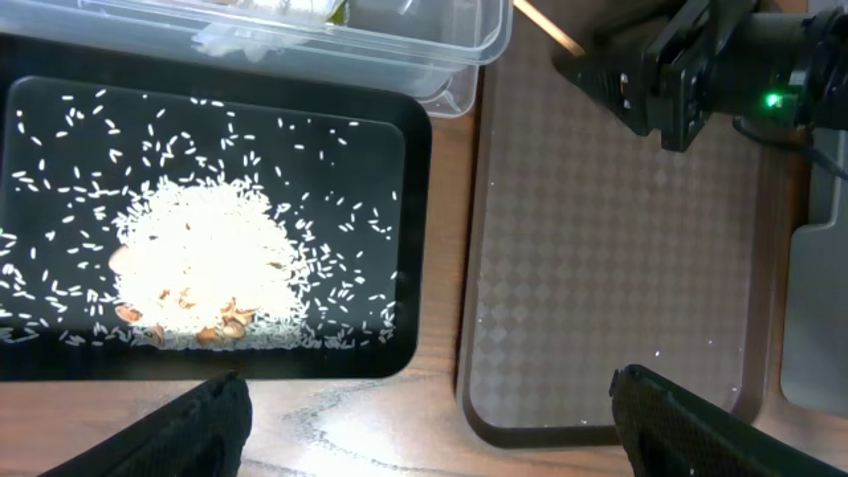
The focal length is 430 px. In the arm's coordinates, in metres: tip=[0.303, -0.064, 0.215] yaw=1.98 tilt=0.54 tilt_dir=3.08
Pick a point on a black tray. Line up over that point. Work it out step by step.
Black tray: pixel (45, 66)
Going straight down, the gripper lands at: (343, 290)
Gap right in the picture ≈ -0.180 m
Gap up in the picture ≈ 0.138 m
Picture right, in the arm's axes = (cos(yaw), sin(yaw)) = (cos(1.98), sin(1.98)) = (-0.398, 0.917)
Picture up, in the arm's axes = (-sin(yaw), cos(yaw)) = (-0.917, -0.398)
Move = gap right * picture right + gap up * picture up = -0.180 * (-0.398, 0.917) + 0.138 * (-0.917, -0.398) = (-0.055, -0.220) m
Goal = tip + move = (0.303, -0.064) + (-0.055, -0.220) = (0.248, -0.284) m
Length of the move = sqrt((-0.055)^2 + (-0.220)^2) = 0.227 m
Lined up before moving (within 0.02 m)? 0.227 >= 0.02, so no
